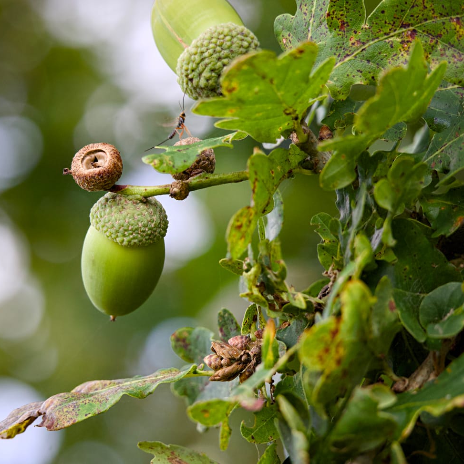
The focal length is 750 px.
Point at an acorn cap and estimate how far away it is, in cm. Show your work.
Position in the image: (212, 58)
Edges: (182, 90), (243, 25)
Apparent span = sqrt((243 - 182)^2 + (90 - 25)^2) = 89 px
Actual span ≈ 1.9 cm
Distance from the camera = focal length * actual span / apparent span = 750 * 1.9 / 89 = 16.0 cm
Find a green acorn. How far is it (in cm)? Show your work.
Position in the image: (122, 252)
Edges: (110, 318), (134, 196)
Apparent span = sqrt((134 - 110)^2 + (318 - 196)^2) = 124 px
Actual span ≈ 3.0 cm
Distance from the camera = focal length * actual span / apparent span = 750 * 3.0 / 124 = 18.1 cm
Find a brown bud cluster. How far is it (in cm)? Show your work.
Position in the image: (234, 358)
Edges: (211, 368), (260, 347)
Apparent span = sqrt((260 - 211)^2 + (368 - 347)^2) = 53 px
Actual span ≈ 1.1 cm
Distance from the camera = focal length * actual span / apparent span = 750 * 1.1 / 53 = 15.6 cm
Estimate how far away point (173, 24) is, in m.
0.173
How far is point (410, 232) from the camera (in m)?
0.124
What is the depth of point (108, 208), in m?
0.170
